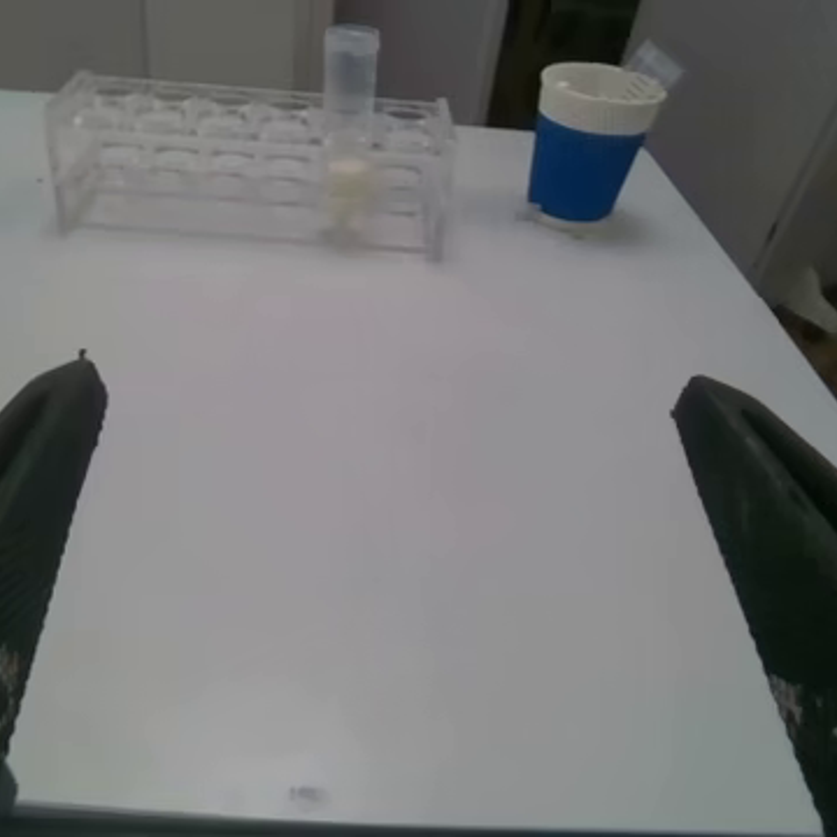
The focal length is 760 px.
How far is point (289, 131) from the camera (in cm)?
47.1
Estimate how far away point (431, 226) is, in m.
0.472
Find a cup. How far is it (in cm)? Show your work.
Location: (598, 96)
Endpoints: (586, 228), (606, 65)
Size in pixels = √((606 - 586)² + (228 - 65)²) = 164 px
True size ≈ 10.5 cm
Distance = focal length · true size / size in pixels = 760 · 10.5 / 164 = 48.7 cm
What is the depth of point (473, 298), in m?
0.438
